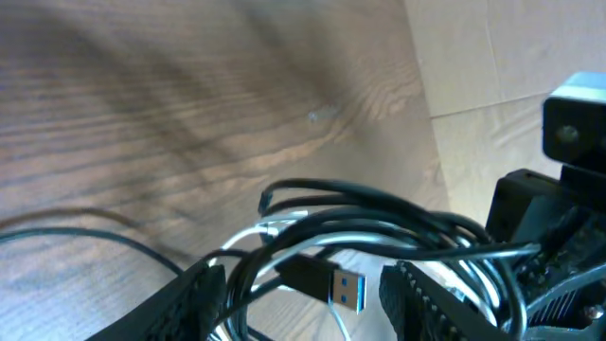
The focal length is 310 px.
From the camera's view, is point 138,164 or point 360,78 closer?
point 138,164

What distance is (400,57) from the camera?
2.303 ft

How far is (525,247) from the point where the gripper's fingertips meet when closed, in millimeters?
93

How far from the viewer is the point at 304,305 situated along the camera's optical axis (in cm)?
34.6

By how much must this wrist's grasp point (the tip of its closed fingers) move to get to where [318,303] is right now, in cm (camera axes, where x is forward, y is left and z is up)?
(27.1, -1.7, -12.5)

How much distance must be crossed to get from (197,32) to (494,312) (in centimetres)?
29.5

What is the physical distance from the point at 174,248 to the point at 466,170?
2.643 ft

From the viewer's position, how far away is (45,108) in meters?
0.184

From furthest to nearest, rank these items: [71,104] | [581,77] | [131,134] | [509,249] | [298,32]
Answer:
[298,32], [131,134], [71,104], [581,77], [509,249]

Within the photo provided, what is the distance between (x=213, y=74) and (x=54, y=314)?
213 mm

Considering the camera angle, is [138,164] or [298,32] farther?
[298,32]

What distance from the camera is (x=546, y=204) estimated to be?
15.5cm

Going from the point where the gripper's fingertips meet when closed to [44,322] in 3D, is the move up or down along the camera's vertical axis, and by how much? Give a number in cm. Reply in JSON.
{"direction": "down", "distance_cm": 5.2}

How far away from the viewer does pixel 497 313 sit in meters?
0.122

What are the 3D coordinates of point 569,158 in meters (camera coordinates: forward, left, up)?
(0.155, -0.134, 0.006)

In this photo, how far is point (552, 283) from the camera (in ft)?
0.425

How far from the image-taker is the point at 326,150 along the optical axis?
1.371 feet

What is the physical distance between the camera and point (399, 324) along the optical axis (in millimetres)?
69

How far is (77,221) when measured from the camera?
189 mm

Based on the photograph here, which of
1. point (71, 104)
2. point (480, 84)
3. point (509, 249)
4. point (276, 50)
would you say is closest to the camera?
point (509, 249)

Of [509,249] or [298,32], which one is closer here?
[509,249]

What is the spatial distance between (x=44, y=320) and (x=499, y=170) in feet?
2.930

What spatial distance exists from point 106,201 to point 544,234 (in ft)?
0.848

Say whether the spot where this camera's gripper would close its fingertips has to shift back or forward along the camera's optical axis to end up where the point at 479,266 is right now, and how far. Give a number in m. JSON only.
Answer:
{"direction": "forward", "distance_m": 0.022}

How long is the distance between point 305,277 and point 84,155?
169 mm

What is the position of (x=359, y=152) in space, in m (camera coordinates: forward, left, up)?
(0.492, -0.086, 0.030)

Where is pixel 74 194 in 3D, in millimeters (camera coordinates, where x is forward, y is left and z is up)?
(190, 144, -15)
